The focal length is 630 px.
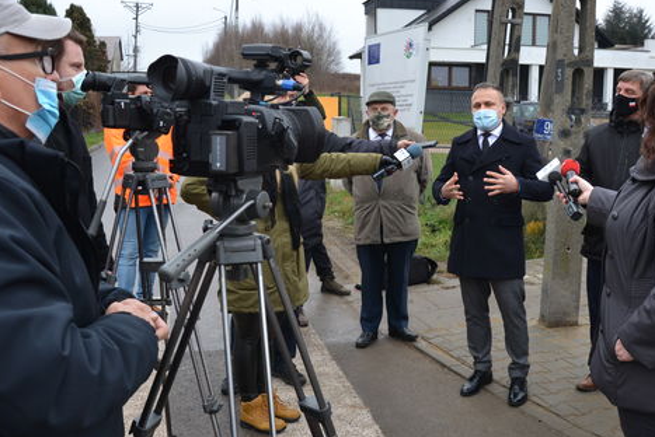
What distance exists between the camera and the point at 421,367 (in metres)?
4.83

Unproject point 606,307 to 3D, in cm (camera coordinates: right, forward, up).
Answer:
(114, 257, -36)

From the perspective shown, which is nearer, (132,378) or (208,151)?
(132,378)

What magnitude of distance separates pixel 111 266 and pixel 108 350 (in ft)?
8.48

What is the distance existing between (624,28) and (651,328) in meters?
61.7

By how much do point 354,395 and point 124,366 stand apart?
307 cm

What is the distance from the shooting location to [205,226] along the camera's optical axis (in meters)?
2.47

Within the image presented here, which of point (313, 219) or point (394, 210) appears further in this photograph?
point (313, 219)

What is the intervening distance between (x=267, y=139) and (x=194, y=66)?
1.19ft

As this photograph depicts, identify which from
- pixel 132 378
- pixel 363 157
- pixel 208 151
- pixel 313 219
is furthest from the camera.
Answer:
pixel 313 219

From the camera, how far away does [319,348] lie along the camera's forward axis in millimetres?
5267

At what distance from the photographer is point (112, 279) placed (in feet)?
12.8

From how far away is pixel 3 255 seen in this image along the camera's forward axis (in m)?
1.24

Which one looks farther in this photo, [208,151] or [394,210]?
[394,210]

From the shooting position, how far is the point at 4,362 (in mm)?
1223

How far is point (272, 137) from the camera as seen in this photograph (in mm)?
2297

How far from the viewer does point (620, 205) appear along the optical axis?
2538mm

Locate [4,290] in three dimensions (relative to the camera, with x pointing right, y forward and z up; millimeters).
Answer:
(-616, 1236, -137)

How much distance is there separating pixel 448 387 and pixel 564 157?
2349mm

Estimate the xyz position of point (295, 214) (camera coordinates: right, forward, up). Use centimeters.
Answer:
(-20, 395, 2)

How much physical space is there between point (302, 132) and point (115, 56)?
211 ft

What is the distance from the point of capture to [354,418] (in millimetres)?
4008

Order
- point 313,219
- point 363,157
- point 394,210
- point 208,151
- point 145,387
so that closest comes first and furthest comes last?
point 208,151
point 363,157
point 145,387
point 394,210
point 313,219
